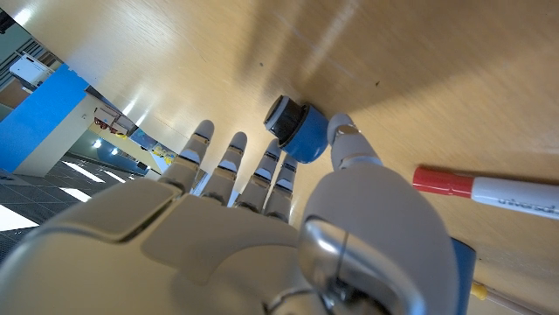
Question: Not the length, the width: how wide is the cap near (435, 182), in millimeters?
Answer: 14 mm

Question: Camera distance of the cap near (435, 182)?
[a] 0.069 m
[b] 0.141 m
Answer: [b]

